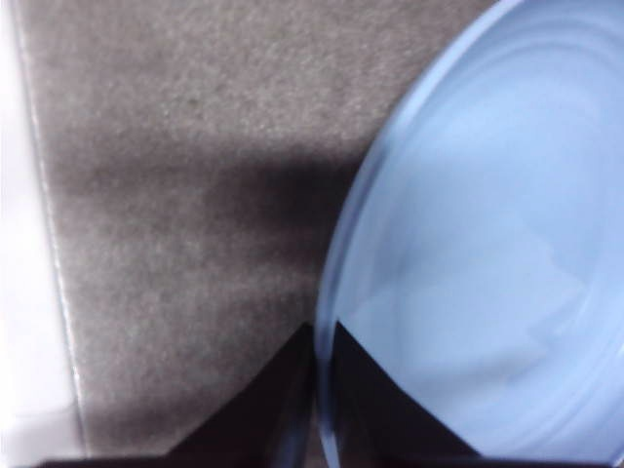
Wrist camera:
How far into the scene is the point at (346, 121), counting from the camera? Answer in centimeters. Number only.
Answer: 13.0
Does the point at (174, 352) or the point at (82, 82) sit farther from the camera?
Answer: point at (174, 352)
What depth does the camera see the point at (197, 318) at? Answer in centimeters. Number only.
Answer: 12.6
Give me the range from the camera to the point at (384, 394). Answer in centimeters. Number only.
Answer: 8.3
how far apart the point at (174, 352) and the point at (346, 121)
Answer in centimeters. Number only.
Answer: 8.4
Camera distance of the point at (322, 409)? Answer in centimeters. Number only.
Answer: 10.3
